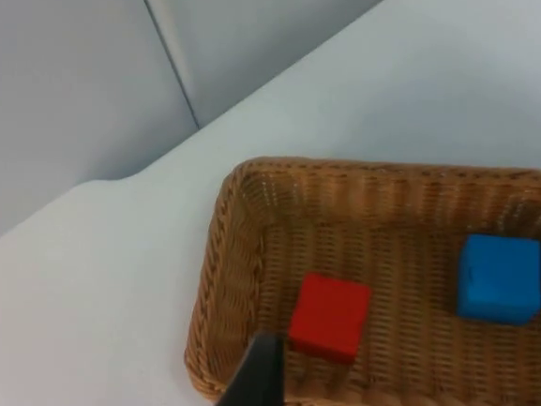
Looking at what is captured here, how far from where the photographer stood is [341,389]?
419 millimetres

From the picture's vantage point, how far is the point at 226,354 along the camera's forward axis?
16.79 inches

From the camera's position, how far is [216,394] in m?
0.388

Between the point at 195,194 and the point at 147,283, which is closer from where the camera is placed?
the point at 147,283

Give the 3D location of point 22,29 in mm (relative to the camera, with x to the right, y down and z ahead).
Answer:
(-174, -122, 411)

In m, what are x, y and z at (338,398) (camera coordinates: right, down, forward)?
(0.046, 0.133, 0.390)

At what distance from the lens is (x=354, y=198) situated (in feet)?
1.553

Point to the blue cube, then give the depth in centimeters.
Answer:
(500, 277), 40.3 centimeters

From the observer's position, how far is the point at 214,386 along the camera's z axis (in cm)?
38.9

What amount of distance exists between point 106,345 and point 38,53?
0.237m

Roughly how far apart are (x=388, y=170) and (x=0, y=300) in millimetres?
355

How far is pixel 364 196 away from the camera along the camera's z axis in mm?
469

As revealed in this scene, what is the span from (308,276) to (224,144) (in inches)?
7.43

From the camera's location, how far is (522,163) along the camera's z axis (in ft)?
1.666

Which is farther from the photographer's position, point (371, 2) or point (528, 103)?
point (371, 2)

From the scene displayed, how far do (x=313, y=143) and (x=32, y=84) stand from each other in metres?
0.245

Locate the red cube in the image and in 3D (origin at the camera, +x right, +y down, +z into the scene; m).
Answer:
(329, 315), at (0.042, 0.080, 0.406)

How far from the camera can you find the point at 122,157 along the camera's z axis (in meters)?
0.572

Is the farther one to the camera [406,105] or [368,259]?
[406,105]
